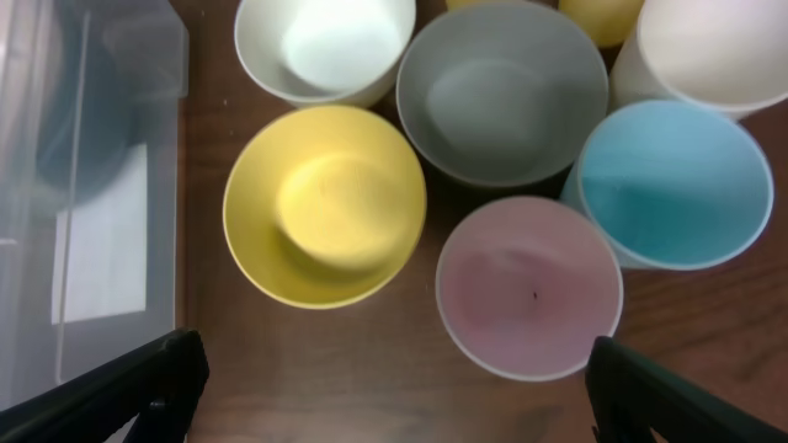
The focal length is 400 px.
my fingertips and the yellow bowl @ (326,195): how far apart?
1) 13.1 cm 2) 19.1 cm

2

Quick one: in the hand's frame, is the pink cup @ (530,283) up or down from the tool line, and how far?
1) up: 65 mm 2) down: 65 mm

2

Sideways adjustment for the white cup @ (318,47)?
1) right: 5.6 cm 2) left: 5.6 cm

2

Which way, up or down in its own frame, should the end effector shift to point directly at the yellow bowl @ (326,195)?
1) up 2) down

2

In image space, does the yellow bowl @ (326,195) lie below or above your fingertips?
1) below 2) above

2

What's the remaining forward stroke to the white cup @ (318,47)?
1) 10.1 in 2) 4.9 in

1

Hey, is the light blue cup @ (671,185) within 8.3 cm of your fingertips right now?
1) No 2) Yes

1

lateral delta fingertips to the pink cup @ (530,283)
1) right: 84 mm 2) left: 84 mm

1

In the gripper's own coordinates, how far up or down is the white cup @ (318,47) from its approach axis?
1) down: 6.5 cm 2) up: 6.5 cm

2

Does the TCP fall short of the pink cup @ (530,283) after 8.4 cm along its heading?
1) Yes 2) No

1

